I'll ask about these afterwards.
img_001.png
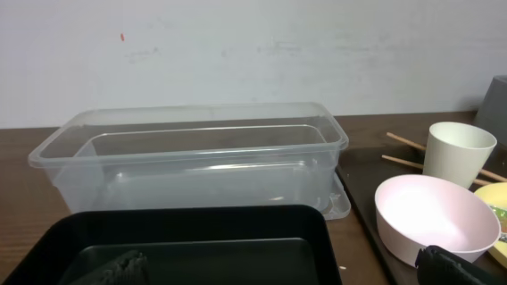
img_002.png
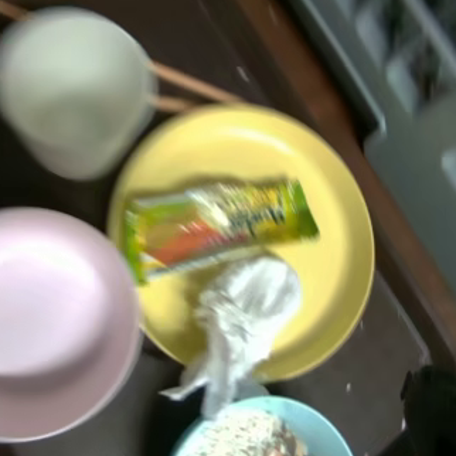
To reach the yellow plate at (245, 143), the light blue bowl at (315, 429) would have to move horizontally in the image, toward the left.
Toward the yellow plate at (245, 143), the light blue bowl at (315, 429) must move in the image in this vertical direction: up.
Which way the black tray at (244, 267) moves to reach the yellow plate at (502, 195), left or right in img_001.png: right.
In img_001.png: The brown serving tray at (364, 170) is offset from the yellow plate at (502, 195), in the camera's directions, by 0.162 metres to the left, 0.031 metres up and 0.068 metres forward.
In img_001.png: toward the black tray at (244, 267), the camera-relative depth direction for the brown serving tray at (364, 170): closer
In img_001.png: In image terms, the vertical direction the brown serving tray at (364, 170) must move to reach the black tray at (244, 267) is down.
